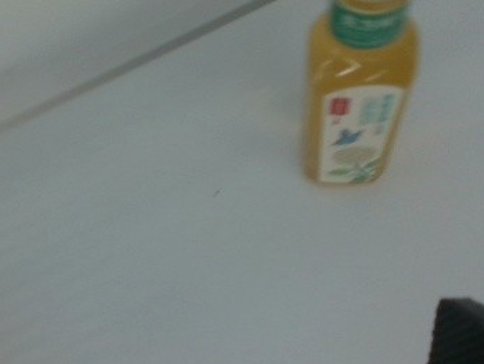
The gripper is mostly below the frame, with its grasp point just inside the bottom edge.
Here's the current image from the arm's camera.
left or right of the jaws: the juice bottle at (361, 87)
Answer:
From what I can see, right.
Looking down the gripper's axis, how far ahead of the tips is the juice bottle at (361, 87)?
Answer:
25.5 cm from the fingertips.
